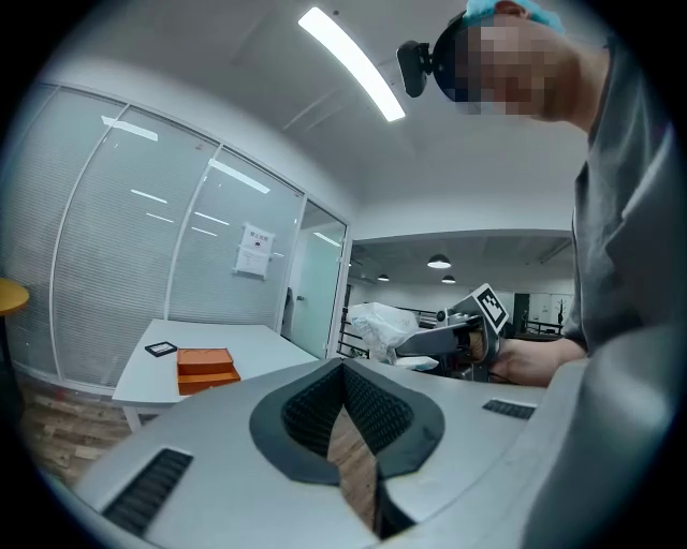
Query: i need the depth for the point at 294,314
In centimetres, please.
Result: 278.0 centimetres
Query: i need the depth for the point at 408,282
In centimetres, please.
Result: 571.1 centimetres
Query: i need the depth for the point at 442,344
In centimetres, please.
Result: 15.7 centimetres
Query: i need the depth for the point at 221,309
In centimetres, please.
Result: 124.2 centimetres
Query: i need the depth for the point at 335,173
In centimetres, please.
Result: 230.1 centimetres
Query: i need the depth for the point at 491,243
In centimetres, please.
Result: 387.2 centimetres
